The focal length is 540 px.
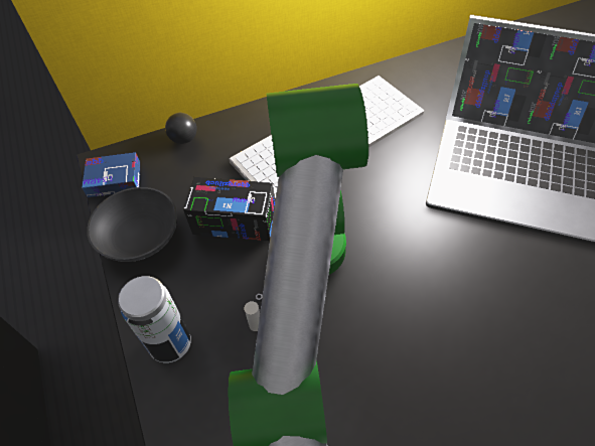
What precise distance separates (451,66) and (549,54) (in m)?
0.257

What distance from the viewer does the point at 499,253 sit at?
2.761 feet

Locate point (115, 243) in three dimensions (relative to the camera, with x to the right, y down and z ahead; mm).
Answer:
(-296, 33, 888)

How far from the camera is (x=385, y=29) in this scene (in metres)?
1.388

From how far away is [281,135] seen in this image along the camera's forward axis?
0.466 metres

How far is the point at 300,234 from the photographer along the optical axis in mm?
481

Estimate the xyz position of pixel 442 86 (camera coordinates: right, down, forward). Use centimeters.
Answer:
(29.1, -27.5, 107.5)

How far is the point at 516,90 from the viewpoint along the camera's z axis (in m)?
0.926

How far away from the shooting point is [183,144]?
1.016 meters

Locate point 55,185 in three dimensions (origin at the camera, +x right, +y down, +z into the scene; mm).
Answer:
(-791, -121, 1796)

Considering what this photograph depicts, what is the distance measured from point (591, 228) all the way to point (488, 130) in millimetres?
253

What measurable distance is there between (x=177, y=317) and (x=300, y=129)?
35.9 centimetres

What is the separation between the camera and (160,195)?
906 millimetres

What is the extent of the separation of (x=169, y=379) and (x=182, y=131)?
1.450 feet

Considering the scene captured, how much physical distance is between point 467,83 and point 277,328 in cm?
65.7

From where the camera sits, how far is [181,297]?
2.714 feet

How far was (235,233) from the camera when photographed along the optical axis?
2.864 ft
